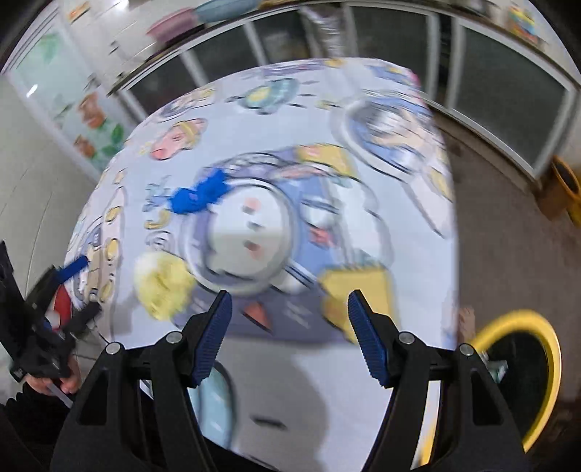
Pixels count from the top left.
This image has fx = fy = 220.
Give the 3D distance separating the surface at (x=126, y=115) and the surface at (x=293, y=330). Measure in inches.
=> 86.9
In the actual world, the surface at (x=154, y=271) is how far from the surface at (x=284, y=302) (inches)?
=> 6.1
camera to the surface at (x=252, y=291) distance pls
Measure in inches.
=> 8.8
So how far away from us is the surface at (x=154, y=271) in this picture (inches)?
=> 8.8
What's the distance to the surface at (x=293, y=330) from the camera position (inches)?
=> 7.6
